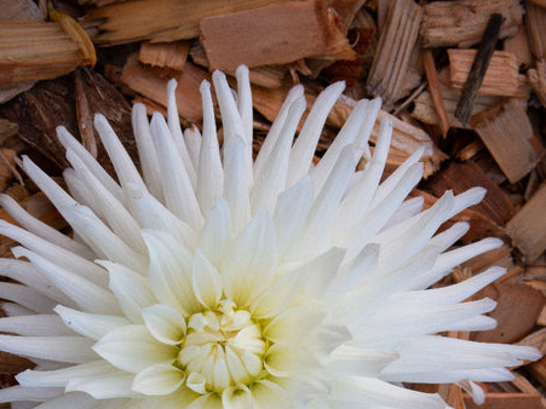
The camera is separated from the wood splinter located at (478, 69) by 378 millimeters.
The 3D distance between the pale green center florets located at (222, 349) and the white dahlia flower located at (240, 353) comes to 5 millimeters.
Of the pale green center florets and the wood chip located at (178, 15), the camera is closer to the pale green center florets.
